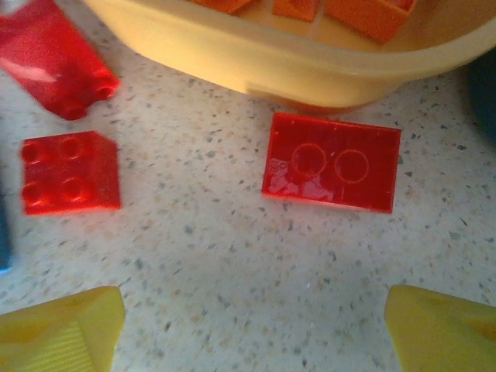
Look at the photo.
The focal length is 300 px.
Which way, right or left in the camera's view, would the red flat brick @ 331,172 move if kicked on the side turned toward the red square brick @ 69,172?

right

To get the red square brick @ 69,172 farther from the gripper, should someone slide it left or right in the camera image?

left

